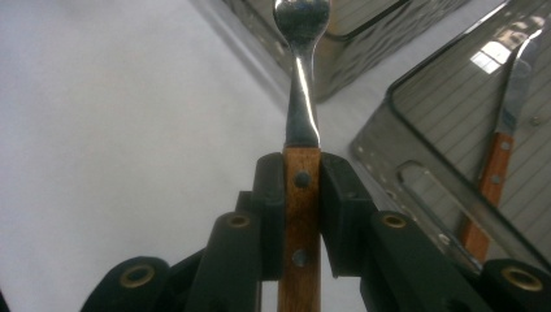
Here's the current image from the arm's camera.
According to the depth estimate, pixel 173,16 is 24.2 cm from the camera.
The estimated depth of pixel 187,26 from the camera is 23.9 cm.
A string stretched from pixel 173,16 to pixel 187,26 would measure 1.7 cm.
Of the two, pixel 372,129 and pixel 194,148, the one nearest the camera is pixel 372,129.
